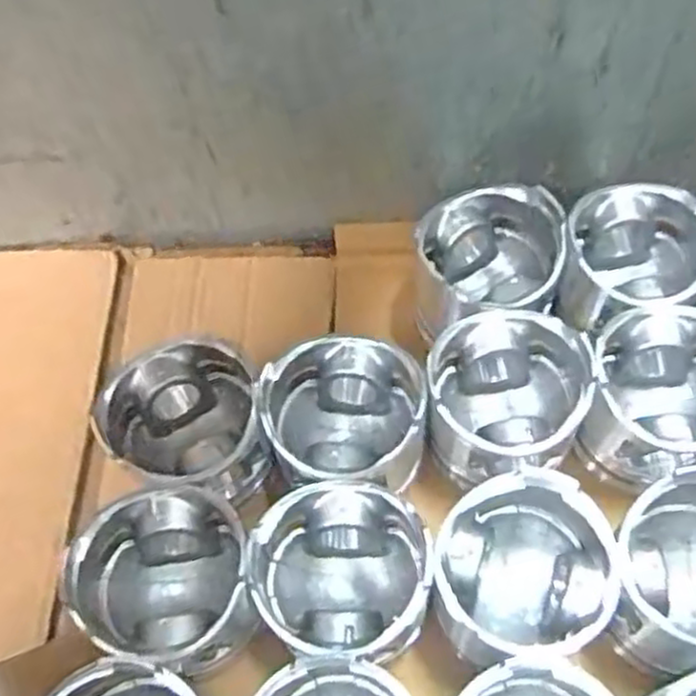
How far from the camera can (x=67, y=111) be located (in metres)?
0.481

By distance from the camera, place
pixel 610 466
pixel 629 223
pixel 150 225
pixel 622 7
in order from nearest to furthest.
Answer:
1. pixel 622 7
2. pixel 610 466
3. pixel 629 223
4. pixel 150 225

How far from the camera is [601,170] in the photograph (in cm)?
51.7

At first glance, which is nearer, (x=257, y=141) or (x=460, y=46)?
(x=460, y=46)

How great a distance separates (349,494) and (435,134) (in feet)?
0.744

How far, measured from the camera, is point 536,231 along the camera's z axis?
1.670ft

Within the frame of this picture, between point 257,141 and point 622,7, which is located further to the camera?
point 257,141

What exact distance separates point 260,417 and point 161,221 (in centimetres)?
21.2

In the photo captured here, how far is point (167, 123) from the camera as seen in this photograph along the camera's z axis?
485mm

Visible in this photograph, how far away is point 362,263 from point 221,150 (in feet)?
0.408

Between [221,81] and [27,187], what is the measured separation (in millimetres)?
186

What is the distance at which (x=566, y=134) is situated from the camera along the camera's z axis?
19.07 inches

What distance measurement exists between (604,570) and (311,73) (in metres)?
0.314

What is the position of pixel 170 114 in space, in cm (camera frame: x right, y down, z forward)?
(-10.6, -14.0, 47.7)

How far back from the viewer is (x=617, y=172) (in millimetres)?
521

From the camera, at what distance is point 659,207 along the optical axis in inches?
19.11

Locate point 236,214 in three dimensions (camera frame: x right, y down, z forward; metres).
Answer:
(-0.079, -0.094, 0.558)

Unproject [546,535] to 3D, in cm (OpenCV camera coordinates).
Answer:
(11.2, 10.6, 42.2)

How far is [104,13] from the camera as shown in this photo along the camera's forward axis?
0.424m

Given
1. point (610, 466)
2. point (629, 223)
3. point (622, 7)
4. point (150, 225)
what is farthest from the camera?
point (150, 225)

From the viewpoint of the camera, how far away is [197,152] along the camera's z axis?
19.90 inches

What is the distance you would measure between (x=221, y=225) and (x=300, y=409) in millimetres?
166

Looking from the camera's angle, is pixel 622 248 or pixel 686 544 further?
pixel 622 248
